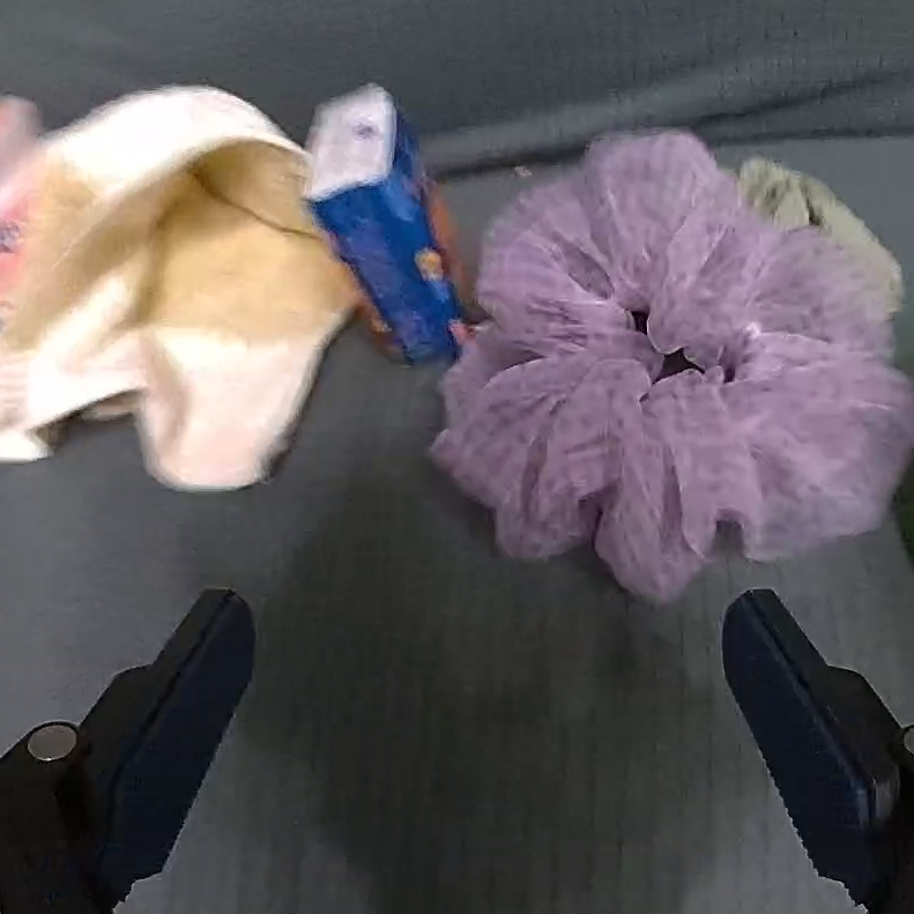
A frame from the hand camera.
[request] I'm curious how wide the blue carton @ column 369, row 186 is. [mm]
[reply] About 26 mm.
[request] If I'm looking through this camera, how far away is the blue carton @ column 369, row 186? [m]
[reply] Around 0.17 m.
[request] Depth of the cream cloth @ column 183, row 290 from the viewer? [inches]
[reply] Looks like 9 in.
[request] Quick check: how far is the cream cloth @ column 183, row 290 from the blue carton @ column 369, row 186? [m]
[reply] Around 0.10 m, point to point.
